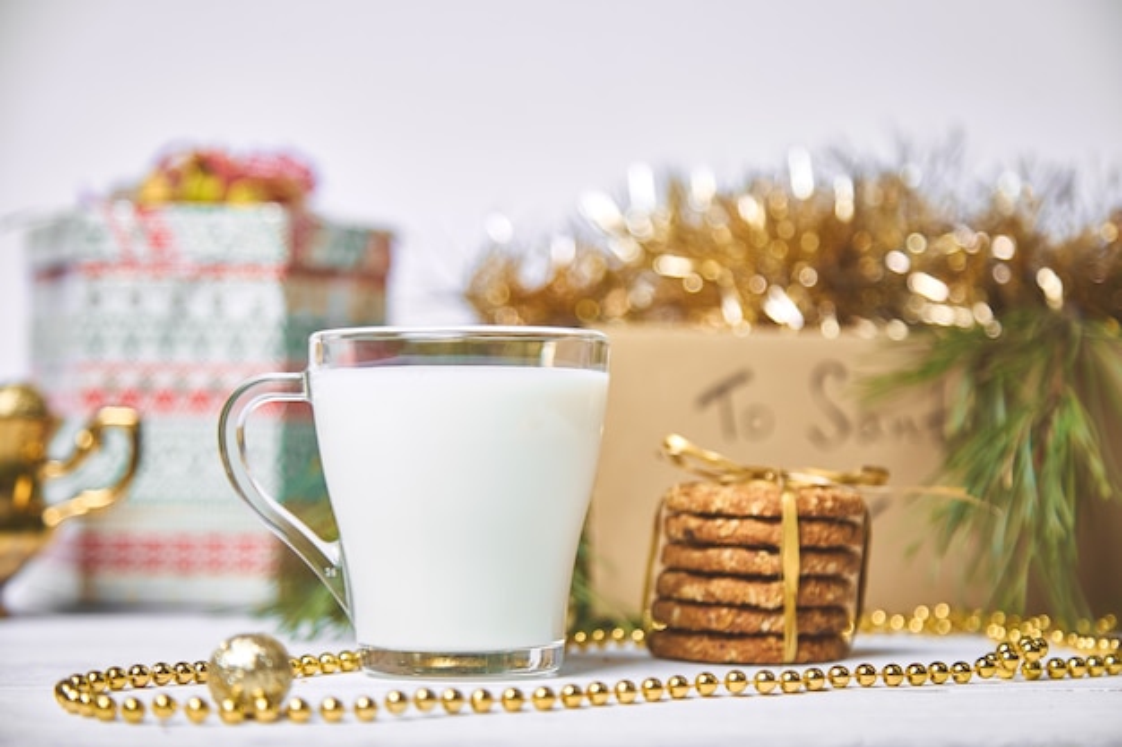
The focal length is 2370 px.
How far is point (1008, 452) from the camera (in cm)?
82.7
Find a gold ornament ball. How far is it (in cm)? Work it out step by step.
Position in the image: (250, 670)
Endpoints: (208, 674), (291, 667)
Apparent size = √((291 - 208)² + (674 - 667)²) = 83 px
Physical size ≈ 2.3 cm
Depth = focal length × physical size / apparent size = 2370 × 2.3 / 83 = 65.7 cm
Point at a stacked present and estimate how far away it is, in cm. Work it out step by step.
Position in the image: (181, 359)
Endpoints: (146, 602), (232, 158)
Apparent size = √((232 - 146)² + (602 - 158)²) = 452 px
Physical size ≈ 18.1 cm
Depth = focal length × physical size / apparent size = 2370 × 18.1 / 452 = 94.9 cm
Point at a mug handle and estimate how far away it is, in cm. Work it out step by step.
Position in the image: (257, 493)
Endpoints: (241, 386), (348, 615)
Apparent size = √((348 - 241)² + (615 - 386)²) = 253 px
Physical size ≈ 7.8 cm
Depth = focal length × physical size / apparent size = 2370 × 7.8 / 253 = 73.1 cm
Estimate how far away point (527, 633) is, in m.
0.707
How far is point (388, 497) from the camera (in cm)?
70.0
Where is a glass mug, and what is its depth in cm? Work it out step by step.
Position in the image: (445, 488)
Endpoints: (405, 330), (488, 674)
Apparent size = √((488 - 405)² + (674 - 330)²) = 354 px
Physical size ≈ 10.5 cm
Depth = focal length × physical size / apparent size = 2370 × 10.5 / 354 = 70.3 cm
